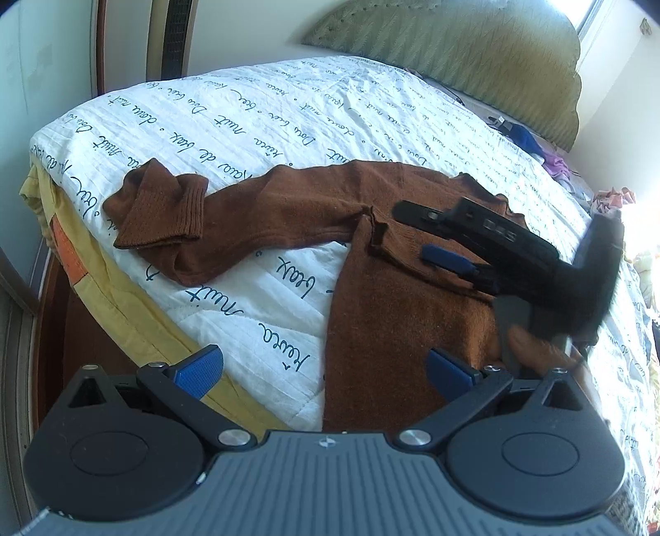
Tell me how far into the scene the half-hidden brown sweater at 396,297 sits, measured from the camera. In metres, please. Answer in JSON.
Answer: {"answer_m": 0.258}
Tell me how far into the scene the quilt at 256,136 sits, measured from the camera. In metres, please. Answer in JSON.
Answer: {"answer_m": 0.340}
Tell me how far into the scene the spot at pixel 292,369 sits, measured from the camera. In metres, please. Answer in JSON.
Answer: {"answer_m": 0.204}
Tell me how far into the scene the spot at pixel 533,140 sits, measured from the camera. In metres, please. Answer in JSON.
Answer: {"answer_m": 0.991}
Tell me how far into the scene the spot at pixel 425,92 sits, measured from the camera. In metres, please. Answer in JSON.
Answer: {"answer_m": 0.666}
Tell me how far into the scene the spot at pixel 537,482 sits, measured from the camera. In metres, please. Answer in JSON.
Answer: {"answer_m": 0.039}
